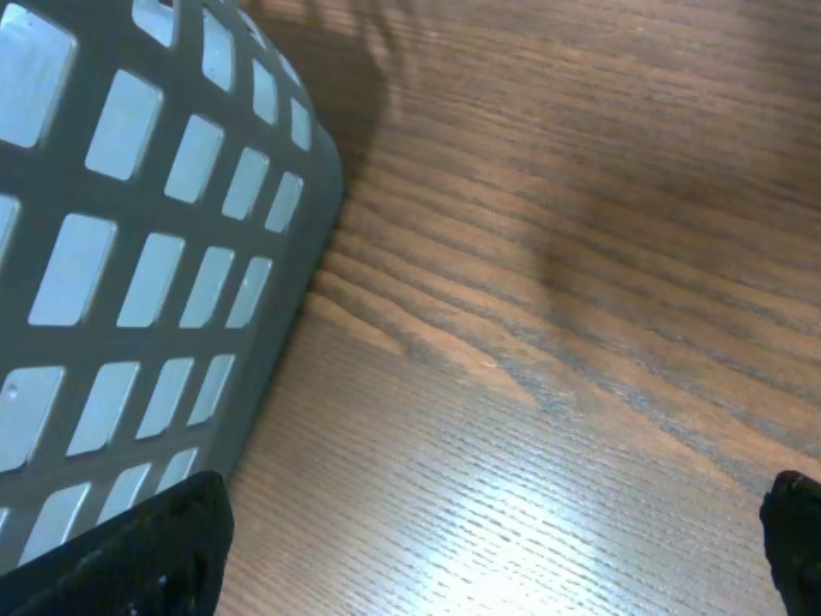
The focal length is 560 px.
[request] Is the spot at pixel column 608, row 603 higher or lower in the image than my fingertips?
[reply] lower
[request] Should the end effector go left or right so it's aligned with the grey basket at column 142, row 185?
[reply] left
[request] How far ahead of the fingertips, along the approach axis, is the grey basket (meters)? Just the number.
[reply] 0.053
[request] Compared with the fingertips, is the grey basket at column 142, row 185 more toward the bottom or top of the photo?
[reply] top
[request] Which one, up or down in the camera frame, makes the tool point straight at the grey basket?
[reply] up
